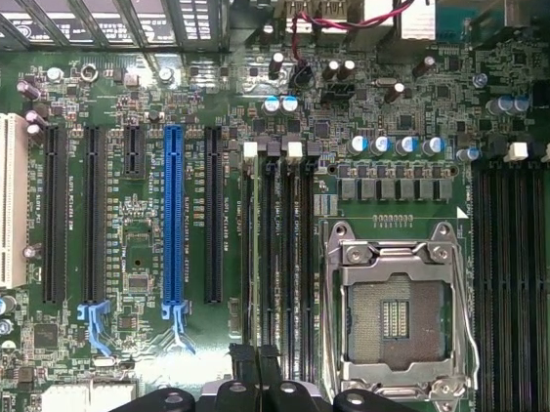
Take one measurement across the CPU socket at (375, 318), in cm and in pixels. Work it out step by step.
Physical size ≈ 7.8 cm
Edge pixels: (321, 318), (469, 319)
Size in the image = sqrt((469 - 321)^2 + (319 - 318)^2) = 148 px
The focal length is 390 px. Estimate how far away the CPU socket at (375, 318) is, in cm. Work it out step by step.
Distance from the camera = focal length * physical size / size in the image = 390 * 7.8 / 148 = 20.6 cm
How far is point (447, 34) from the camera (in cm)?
20.6
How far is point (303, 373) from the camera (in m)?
0.199
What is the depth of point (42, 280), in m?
0.196
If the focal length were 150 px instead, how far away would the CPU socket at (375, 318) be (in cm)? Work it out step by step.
Distance from the camera = focal length * physical size / size in the image = 150 * 7.8 / 148 = 7.9 cm
